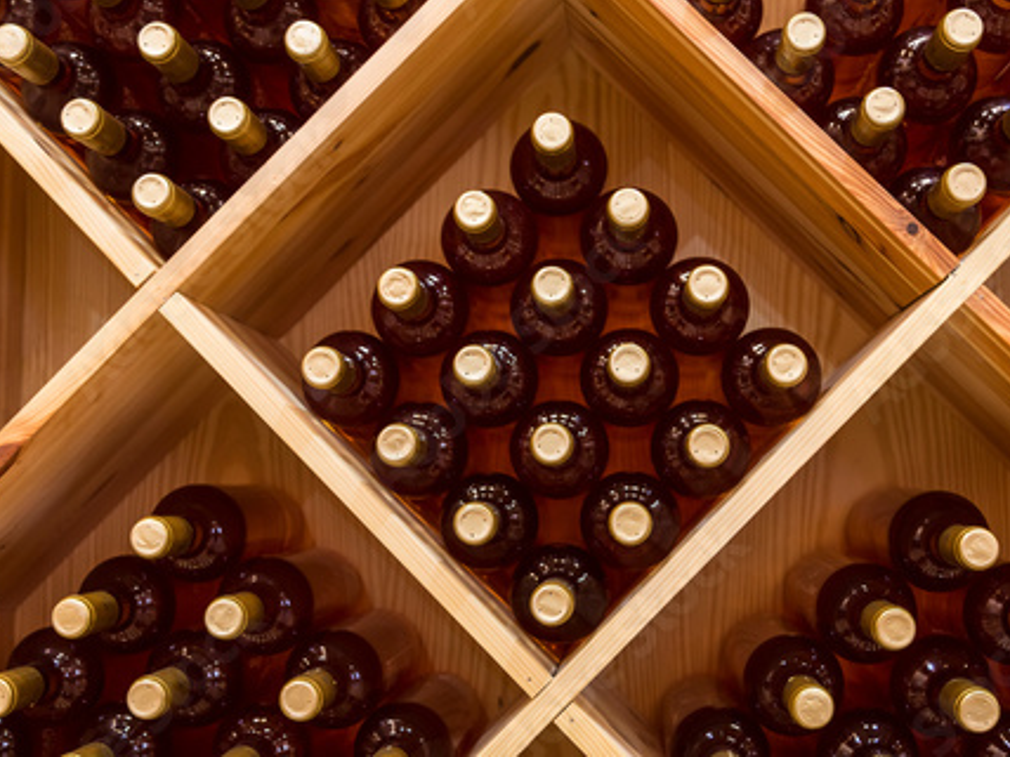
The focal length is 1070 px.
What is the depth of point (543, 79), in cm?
93.9
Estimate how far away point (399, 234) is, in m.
0.945
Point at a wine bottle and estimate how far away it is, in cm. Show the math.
Position in the image: (281, 600)
Edges: (206, 626), (357, 574)
Apparent span = √((357 − 206)² + (626 − 574)²) = 160 px
Actual span ≈ 12.2 cm
Distance = focal length × actual span / apparent span = 1070 × 12.2 / 160 = 81.6 cm
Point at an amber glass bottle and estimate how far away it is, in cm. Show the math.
Position in the image: (935, 67)
Edges: (907, 116), (971, 10)
Apparent span = √((971 − 907)² + (116 − 10)²) = 124 px
Actual span ≈ 8.9 cm
Distance = focal length × actual span / apparent span = 1070 × 8.9 / 124 = 76.8 cm
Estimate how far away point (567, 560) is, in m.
0.761
